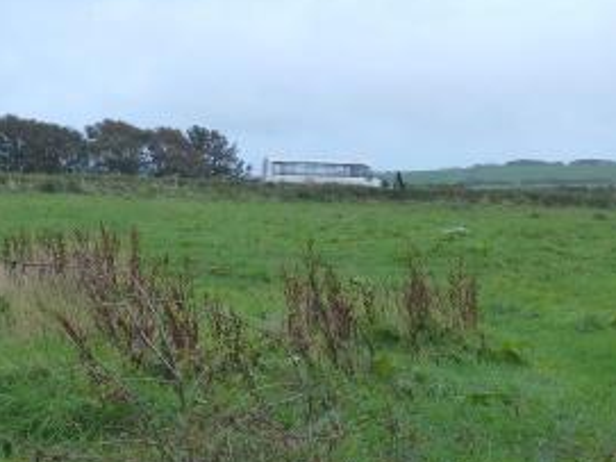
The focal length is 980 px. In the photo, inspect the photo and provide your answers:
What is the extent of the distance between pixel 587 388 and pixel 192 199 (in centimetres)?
3707

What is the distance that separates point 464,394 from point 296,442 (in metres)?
3.96

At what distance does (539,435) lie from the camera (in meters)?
6.54

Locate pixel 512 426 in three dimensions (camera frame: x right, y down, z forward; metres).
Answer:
(1.37, 1.31, 6.74)

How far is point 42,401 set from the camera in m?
6.52

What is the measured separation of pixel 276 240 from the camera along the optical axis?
21.5 meters

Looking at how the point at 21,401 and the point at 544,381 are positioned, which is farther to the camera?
the point at 544,381

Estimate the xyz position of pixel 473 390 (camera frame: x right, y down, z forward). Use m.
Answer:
(1.22, 1.18, 7.42)

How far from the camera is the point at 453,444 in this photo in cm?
621

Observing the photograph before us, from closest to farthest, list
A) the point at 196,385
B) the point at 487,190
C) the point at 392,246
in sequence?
the point at 196,385, the point at 392,246, the point at 487,190

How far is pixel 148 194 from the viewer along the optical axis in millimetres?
46337

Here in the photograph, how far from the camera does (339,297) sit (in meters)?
8.59

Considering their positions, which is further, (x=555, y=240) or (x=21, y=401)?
(x=555, y=240)

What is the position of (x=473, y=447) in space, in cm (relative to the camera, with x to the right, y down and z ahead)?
(103, 134, 623)

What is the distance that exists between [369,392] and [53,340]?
280 cm

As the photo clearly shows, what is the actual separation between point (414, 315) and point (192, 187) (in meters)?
41.3

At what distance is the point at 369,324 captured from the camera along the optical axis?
8.90m

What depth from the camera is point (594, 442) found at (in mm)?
5574

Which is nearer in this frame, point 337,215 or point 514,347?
point 514,347

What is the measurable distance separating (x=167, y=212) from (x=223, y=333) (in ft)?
81.1

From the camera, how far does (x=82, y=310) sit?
8233 millimetres

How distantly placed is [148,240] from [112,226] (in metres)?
2.97

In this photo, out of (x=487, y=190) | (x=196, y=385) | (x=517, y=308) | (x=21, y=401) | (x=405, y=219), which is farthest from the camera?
(x=487, y=190)
